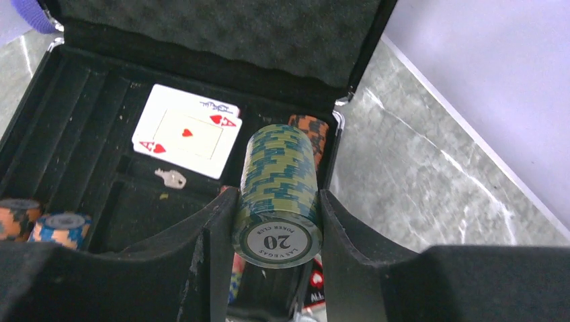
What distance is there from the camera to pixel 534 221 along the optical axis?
31.6 cm

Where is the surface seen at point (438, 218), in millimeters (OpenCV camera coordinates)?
(158, 63, 310)

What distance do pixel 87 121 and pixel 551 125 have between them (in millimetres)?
471

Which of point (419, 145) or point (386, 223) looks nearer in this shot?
point (386, 223)

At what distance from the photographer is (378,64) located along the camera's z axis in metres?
0.344

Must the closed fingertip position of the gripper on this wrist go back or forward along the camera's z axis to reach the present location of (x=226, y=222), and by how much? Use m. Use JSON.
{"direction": "back", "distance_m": 0.033}

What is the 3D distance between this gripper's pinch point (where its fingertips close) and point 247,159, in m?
0.028

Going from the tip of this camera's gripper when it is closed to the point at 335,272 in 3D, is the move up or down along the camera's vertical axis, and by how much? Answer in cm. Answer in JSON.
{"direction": "down", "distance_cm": 1.8}

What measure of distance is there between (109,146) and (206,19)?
15.7 centimetres

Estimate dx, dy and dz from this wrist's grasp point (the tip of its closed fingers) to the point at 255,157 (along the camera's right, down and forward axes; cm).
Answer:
(-1.3, -2.0, 0.4)

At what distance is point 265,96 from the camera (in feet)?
0.929

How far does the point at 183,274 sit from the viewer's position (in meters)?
0.071

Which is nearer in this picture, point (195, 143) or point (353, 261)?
point (353, 261)

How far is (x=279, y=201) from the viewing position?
0.120m

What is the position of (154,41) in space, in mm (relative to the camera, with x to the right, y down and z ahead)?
(-133, -116, 284)

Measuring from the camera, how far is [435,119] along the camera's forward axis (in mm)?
334

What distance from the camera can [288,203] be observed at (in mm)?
120

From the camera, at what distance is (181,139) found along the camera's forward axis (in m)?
0.281

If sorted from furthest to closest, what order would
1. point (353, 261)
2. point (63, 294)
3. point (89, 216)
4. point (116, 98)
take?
1. point (116, 98)
2. point (89, 216)
3. point (353, 261)
4. point (63, 294)

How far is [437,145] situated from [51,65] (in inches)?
16.15

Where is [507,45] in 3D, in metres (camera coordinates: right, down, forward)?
(0.216, -0.113, 0.286)

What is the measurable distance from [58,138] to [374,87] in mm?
340

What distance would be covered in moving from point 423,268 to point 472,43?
1.161 feet

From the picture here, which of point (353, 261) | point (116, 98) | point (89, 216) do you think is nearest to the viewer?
point (353, 261)

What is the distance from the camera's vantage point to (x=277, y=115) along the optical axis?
29.1 centimetres

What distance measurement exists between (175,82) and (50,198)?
16.2 cm
